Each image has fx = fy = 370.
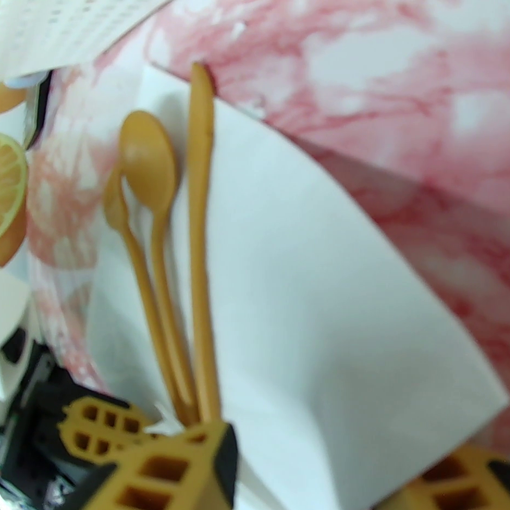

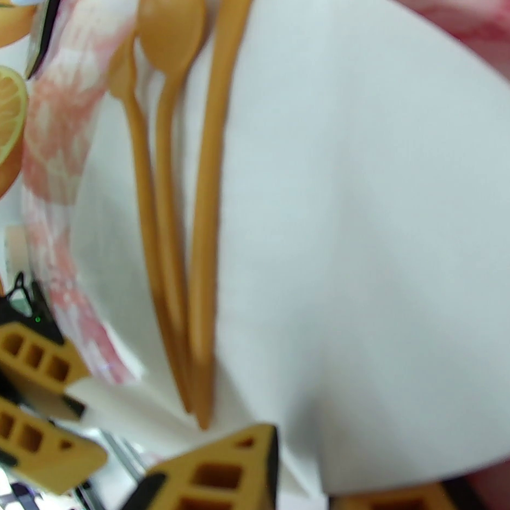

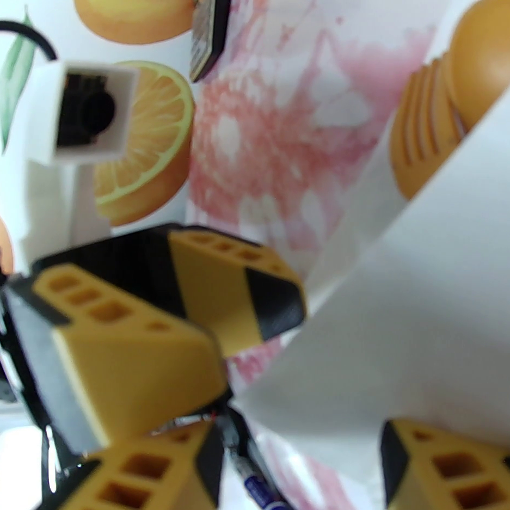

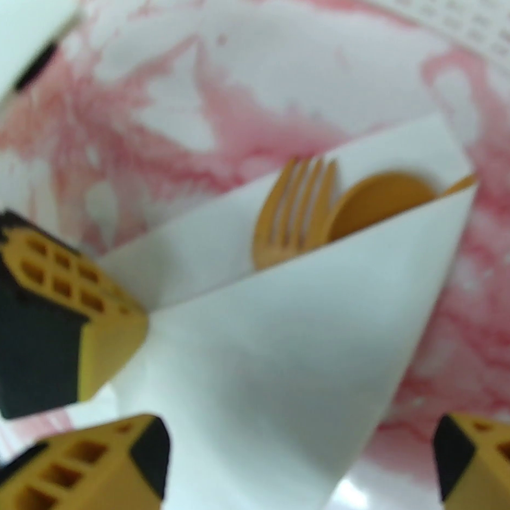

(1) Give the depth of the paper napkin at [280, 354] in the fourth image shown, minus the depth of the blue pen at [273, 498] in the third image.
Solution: -10.0 centimeters
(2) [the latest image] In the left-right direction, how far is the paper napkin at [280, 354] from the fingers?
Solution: left 1.0 centimeters
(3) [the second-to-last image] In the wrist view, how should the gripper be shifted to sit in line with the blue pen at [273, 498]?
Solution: left 2.4 centimeters, down 17.1 centimeters
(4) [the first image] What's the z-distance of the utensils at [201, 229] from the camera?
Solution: 12.5 centimeters
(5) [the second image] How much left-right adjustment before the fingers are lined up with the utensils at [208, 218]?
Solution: left 3.0 centimeters
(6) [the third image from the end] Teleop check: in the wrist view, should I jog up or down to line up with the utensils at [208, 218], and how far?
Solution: up 4.8 centimeters
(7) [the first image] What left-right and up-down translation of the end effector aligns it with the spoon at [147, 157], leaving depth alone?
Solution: left 6.2 centimeters, up 6.3 centimeters
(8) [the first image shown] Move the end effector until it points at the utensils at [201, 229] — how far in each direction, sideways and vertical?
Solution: left 3.8 centimeters, up 3.8 centimeters
